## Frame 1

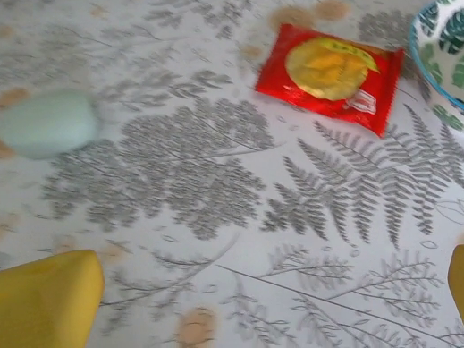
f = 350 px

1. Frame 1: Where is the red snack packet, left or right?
Right.
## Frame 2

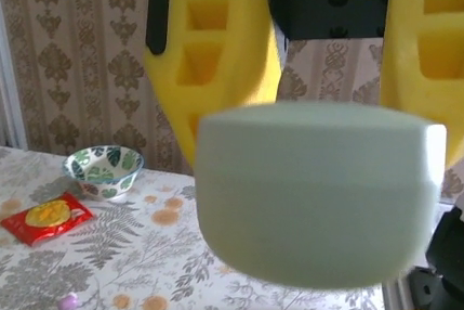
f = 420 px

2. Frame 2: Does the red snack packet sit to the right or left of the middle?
Left.
